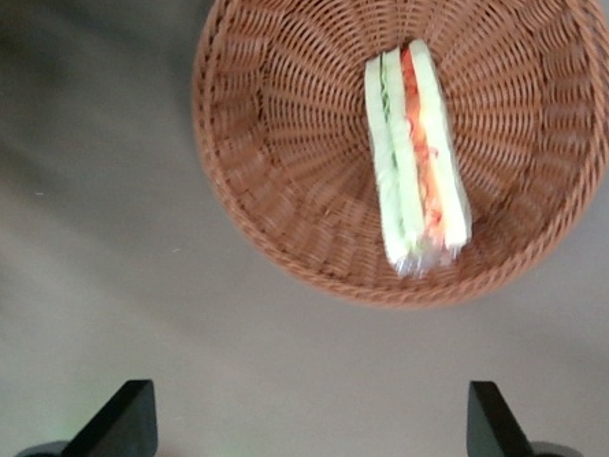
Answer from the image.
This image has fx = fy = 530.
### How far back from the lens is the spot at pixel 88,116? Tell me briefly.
Close to 47.0 cm.

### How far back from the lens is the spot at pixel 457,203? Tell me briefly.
Close to 31.9 cm.

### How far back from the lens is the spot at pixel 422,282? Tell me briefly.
Close to 42.1 cm.

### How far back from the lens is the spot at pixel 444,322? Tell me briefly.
Close to 48.5 cm.

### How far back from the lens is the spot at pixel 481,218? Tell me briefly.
Close to 41.8 cm.

